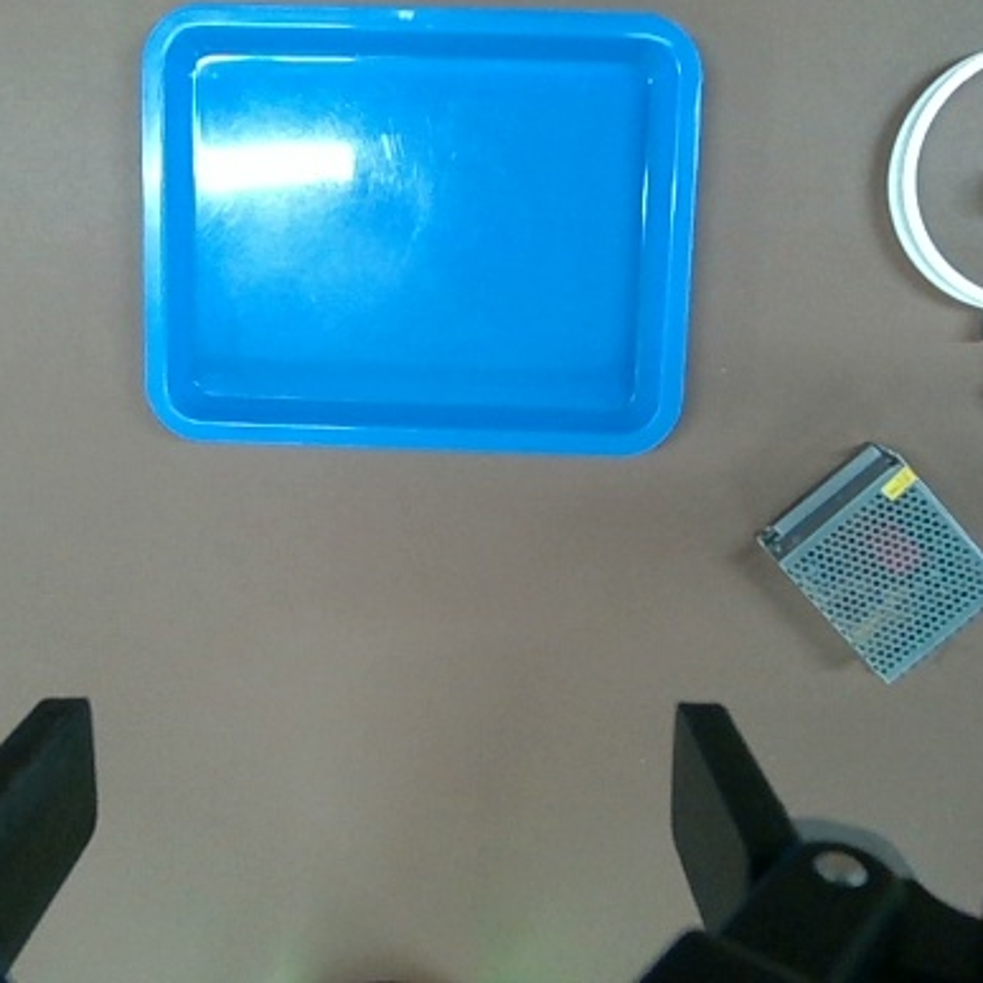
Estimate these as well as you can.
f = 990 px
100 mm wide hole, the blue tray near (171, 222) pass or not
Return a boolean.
false
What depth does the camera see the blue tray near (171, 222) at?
0.607 m
